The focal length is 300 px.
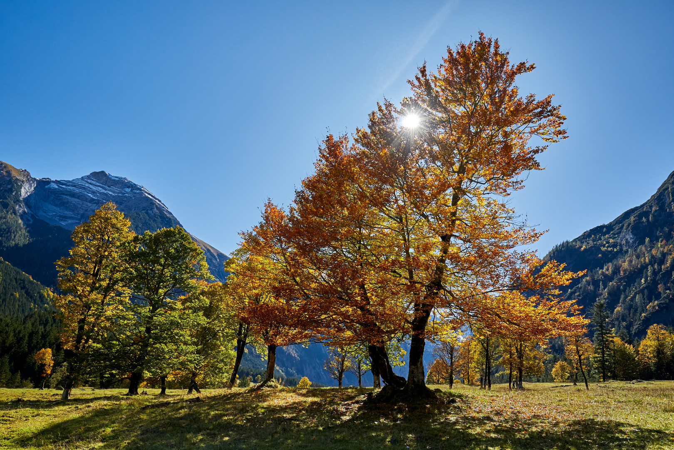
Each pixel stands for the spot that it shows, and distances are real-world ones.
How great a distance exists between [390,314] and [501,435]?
5.11m

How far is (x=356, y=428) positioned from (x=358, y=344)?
6905mm

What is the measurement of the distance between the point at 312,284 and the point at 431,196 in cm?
656

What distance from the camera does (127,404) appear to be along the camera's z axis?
60.5 feet

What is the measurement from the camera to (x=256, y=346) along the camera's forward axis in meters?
28.9

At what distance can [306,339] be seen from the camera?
1387cm

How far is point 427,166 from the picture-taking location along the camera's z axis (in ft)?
46.6

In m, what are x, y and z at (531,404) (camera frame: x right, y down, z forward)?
(9.53, 8.79, 14.85)

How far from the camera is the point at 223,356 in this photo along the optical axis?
27922 millimetres

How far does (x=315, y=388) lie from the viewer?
85.8ft

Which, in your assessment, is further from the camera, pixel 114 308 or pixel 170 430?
pixel 114 308

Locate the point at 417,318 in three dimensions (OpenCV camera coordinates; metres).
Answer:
(3.61, 4.15, 13.53)

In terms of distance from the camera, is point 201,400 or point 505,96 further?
point 201,400

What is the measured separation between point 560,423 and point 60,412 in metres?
23.0

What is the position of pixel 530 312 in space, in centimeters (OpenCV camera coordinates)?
(737, 333, 1157)

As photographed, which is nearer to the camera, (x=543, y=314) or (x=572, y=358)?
(x=543, y=314)

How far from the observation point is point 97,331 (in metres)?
21.0

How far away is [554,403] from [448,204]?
12000 mm

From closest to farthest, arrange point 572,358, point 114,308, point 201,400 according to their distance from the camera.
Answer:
1. point 201,400
2. point 114,308
3. point 572,358

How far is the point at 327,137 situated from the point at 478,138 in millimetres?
7268

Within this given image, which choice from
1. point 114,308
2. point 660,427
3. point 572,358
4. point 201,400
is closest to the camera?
point 660,427

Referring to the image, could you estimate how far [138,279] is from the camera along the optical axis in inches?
885

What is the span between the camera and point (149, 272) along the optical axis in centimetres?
2288
